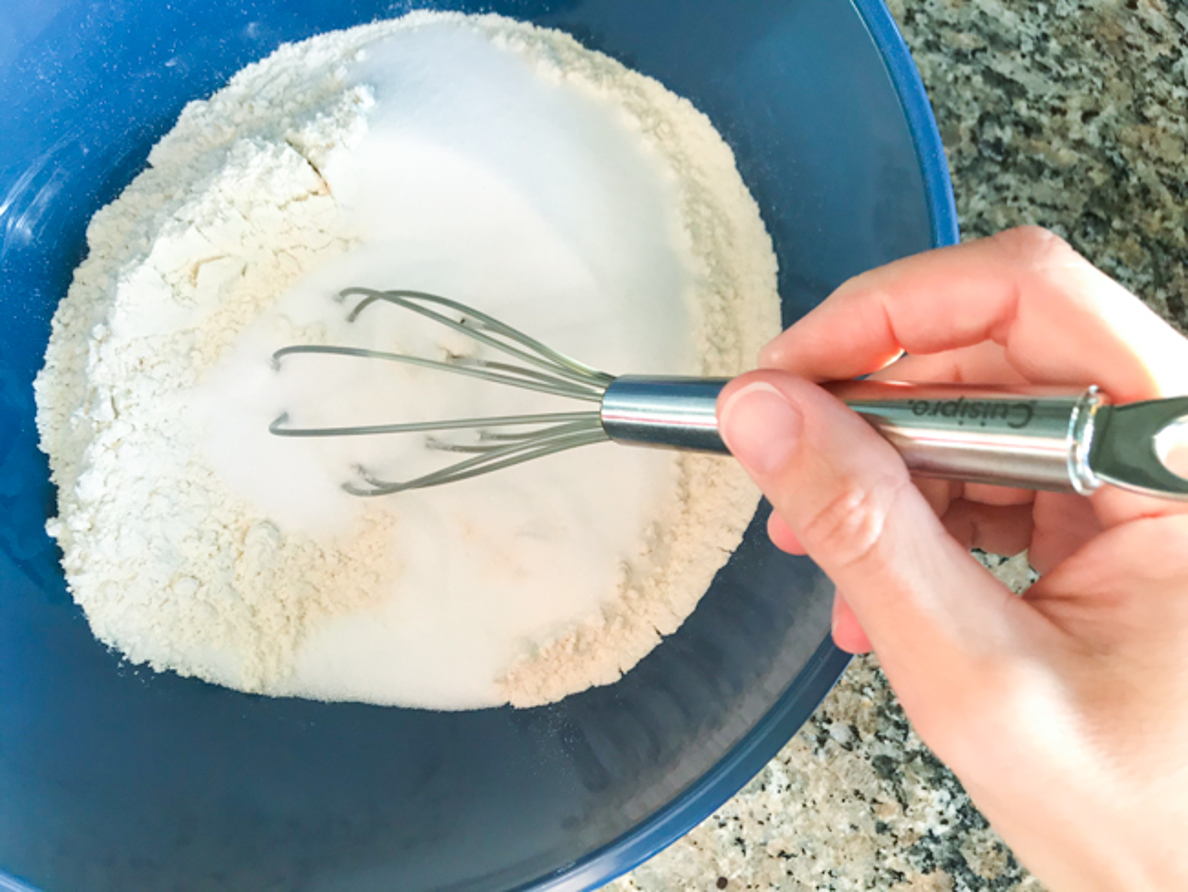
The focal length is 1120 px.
- What is the true 3D distance from the dry ingredient mixture at [432, 216] to the flour mound at [233, 276]?
[a] 5.3 cm
[b] 27.5 cm
[c] 9.2 cm
[d] 15.9 cm
- a
- Give the depth of the flour mound relative to the camera.
[a] 28.5 cm
[b] 52.8 cm
- a
- For this image, determine the depth of the dry ingredient mixture.
[a] 29.0 cm
[b] 61.5 cm
- a
